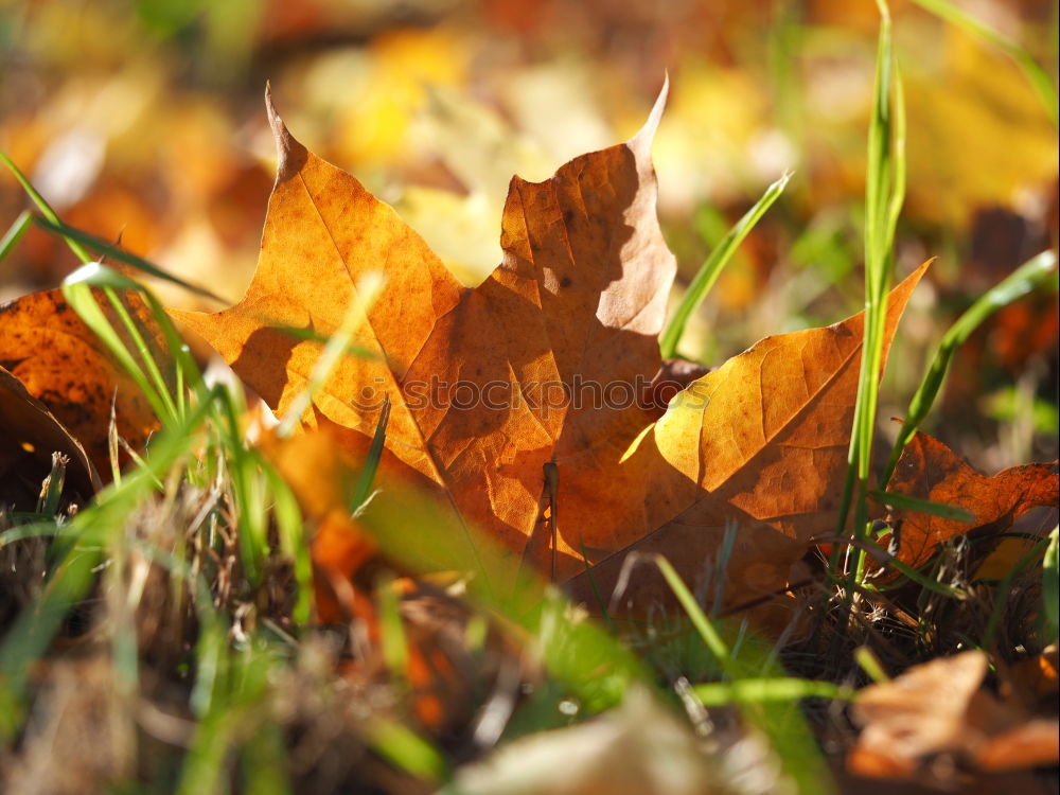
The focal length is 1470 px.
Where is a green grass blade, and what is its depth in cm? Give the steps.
Location: (116, 253)
Edges: (33, 217), (226, 302)
Size in the image = √((226 - 33)² + (302 - 217)²) = 211 px
Physical size ≈ 3.3 cm
Depth = focal length × physical size / size in the image = 1470 × 3.3 / 211 = 23.0 cm
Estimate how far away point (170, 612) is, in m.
0.215
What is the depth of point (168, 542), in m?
0.218
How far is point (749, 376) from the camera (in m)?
0.241
